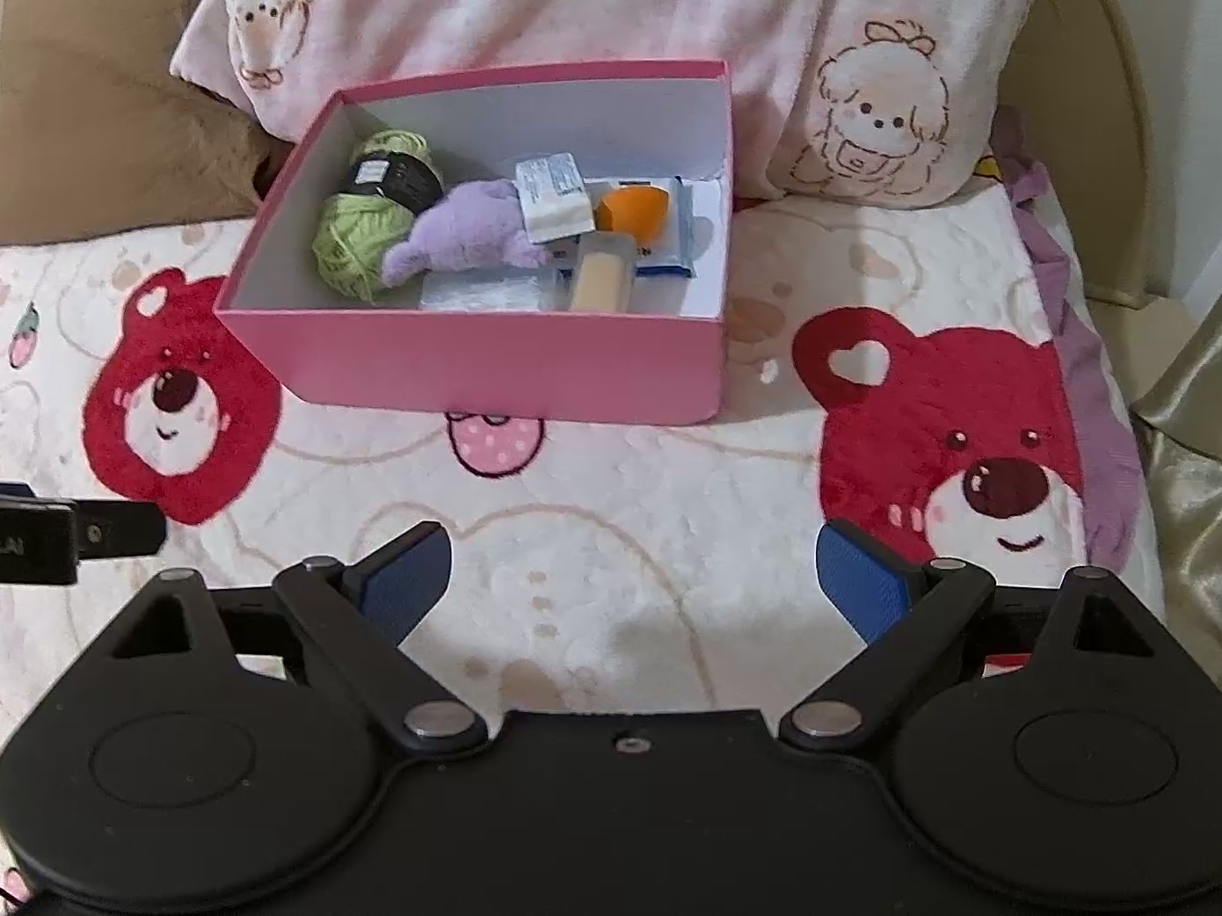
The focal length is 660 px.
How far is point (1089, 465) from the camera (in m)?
0.31
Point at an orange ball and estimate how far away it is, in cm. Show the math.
Position in the image: (630, 207)
Edge pixels: (602, 194), (664, 227)
Size in pixels = √((664 − 602)² + (227 − 194)²) = 70 px
Physical size ≈ 4.4 cm
Distance = focal length × physical size ÷ size in pixels = 660 × 4.4 ÷ 70 = 41.5 cm
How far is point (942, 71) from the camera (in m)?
0.35
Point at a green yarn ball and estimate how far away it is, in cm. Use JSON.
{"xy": [359, 238], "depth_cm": 38.3}
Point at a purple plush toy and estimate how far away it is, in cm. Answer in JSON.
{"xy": [463, 236], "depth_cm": 37.4}
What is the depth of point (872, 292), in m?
0.39
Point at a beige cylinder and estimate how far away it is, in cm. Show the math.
Position in the image: (601, 283)
Edge pixels: (575, 269), (632, 279)
Size in pixels = √((632 − 575)² + (279 − 269)²) = 58 px
Physical size ≈ 3.4 cm
Distance = focal length × physical size ÷ size in pixels = 660 × 3.4 ÷ 58 = 38.7 cm
